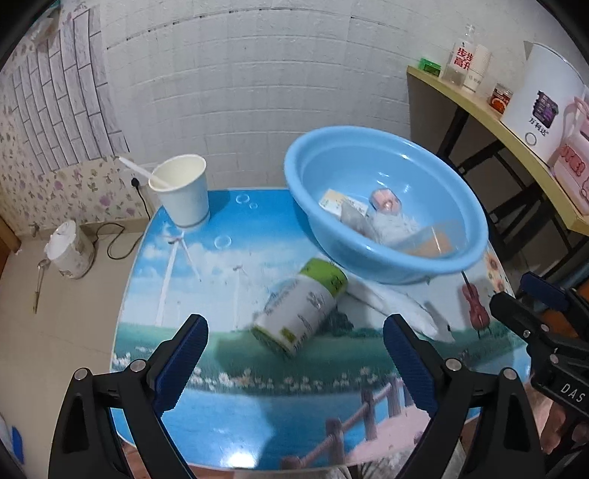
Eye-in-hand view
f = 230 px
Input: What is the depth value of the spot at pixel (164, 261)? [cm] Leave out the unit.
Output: 25.6
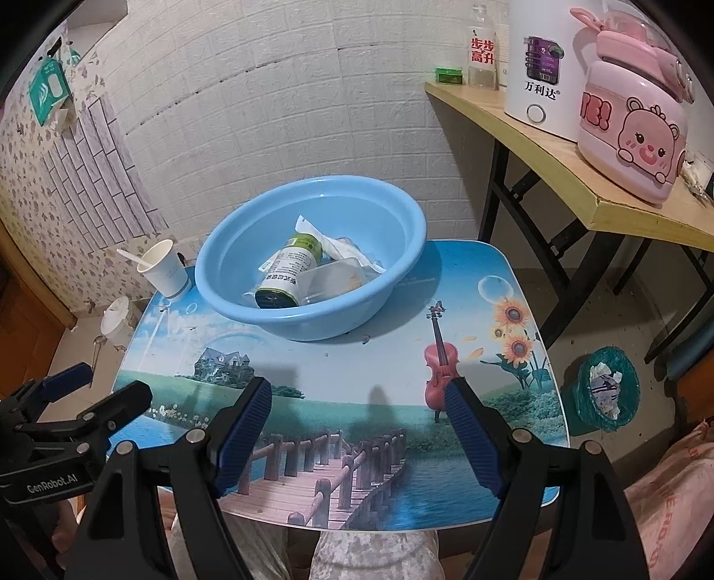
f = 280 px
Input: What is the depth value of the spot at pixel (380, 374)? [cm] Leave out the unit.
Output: 26.3
